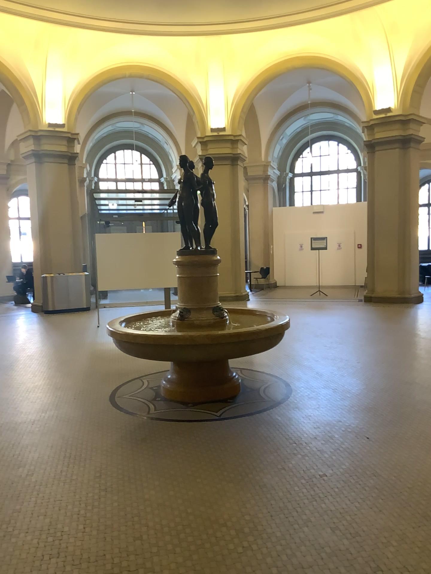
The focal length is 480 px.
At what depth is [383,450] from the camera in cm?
353

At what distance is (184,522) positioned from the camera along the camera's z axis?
2.70 meters

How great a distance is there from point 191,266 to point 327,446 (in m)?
2.22

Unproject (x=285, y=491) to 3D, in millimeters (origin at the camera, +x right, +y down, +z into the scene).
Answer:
(444, 1326, 2998)

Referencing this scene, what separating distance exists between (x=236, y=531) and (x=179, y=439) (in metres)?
1.31

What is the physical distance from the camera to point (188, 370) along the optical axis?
4887 mm

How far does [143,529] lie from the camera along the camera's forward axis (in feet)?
8.68

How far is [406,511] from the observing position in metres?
2.75

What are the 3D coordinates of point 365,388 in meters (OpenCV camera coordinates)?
(1.56, 1.10, 4.89)

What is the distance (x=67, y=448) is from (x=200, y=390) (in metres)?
1.53

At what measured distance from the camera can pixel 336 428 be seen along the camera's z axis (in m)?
3.98

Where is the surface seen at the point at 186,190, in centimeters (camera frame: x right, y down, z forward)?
(-29, -93, 492)

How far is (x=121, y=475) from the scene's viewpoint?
10.7 feet

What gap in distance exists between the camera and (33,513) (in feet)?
9.29

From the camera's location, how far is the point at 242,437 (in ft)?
12.7

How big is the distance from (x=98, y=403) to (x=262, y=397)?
165 centimetres
